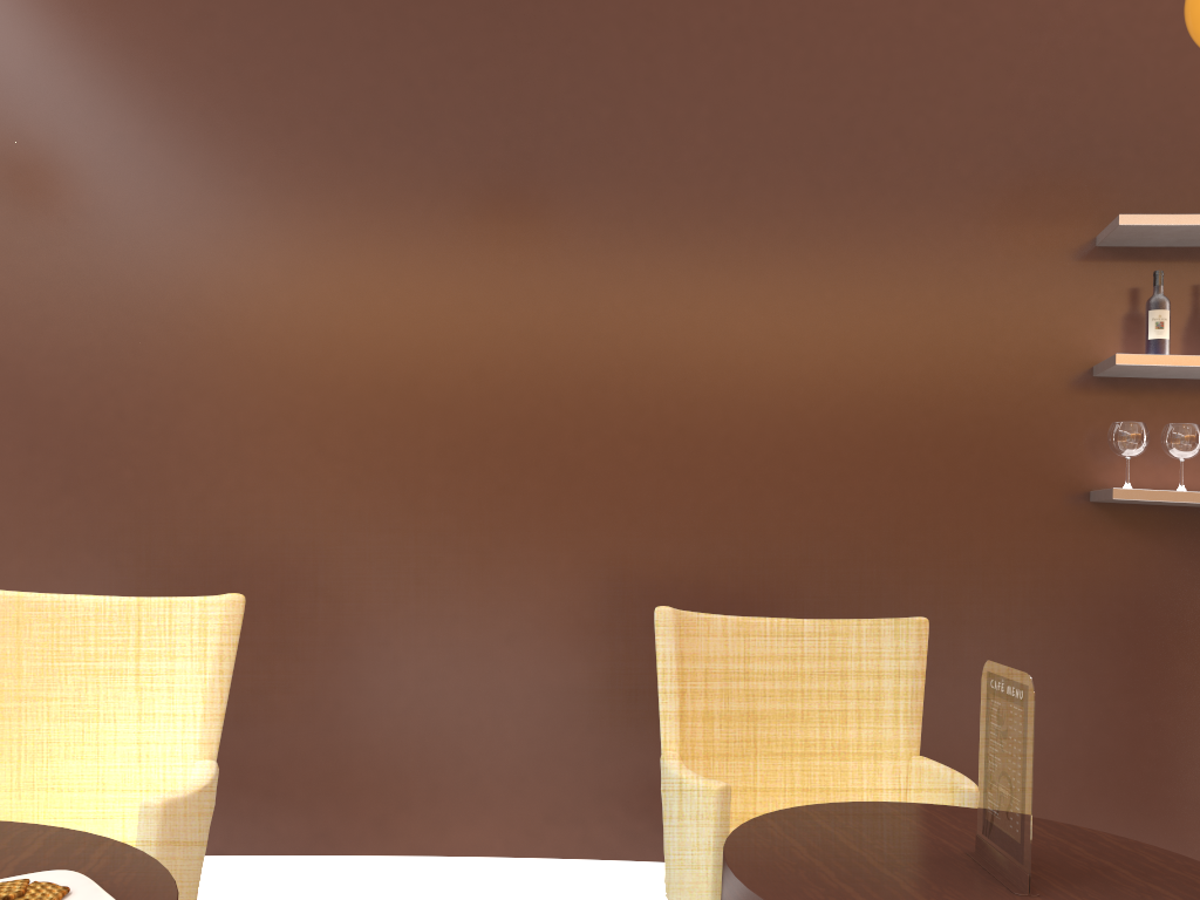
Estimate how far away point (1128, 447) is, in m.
3.285
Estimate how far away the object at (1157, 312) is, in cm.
335.5
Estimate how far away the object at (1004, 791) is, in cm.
171.3
